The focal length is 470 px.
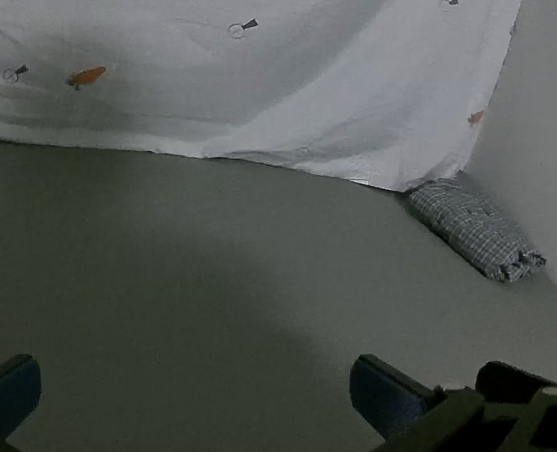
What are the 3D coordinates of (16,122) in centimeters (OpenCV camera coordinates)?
(-48.6, -20.0, 77.5)

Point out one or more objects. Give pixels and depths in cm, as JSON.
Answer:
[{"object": "grey table", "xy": [171, 243], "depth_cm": 66.3}, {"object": "folded blue-checked garment", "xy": [477, 228], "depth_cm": 92.9}]

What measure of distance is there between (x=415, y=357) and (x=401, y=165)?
573mm

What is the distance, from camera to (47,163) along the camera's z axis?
0.753 metres

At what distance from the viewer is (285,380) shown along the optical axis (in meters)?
0.505

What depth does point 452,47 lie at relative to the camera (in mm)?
943

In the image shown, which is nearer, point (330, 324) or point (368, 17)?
point (330, 324)

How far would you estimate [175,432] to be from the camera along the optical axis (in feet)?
1.327

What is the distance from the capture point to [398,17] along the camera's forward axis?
881mm

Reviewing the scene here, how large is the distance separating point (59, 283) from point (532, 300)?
0.847 meters

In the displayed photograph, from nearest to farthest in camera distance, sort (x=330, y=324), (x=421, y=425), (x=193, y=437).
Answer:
1. (x=421, y=425)
2. (x=193, y=437)
3. (x=330, y=324)

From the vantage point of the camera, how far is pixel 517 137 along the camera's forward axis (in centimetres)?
96.5

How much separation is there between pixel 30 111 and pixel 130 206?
0.982 ft

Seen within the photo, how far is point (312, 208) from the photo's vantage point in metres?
0.894

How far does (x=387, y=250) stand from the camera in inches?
33.02

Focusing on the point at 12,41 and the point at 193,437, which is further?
the point at 12,41

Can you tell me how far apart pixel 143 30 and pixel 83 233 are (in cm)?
38.3

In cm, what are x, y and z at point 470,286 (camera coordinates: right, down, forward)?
(35.9, 10.8, 82.0)
